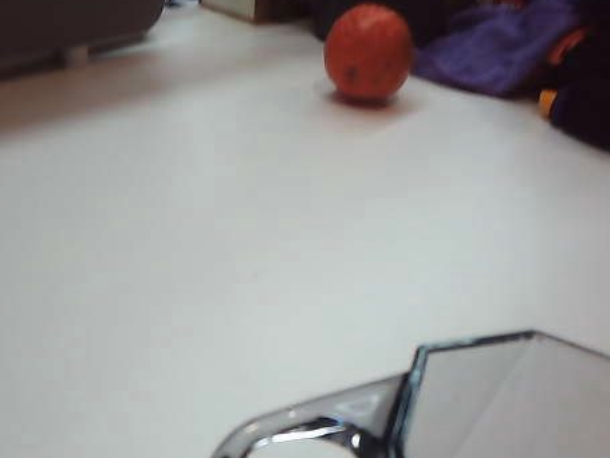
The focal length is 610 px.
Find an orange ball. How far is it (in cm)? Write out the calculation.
Location: (369, 54)
Edges: (323, 54), (413, 54)
Span in pixels = 413 - 323 = 90 px
Actual span ~ 7.6 cm
Depth = focal length * actual span / span in pixels = 610 * 7.6 / 90 = 51.5 cm
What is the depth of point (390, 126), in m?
0.512
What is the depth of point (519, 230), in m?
0.389
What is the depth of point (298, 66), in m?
0.623
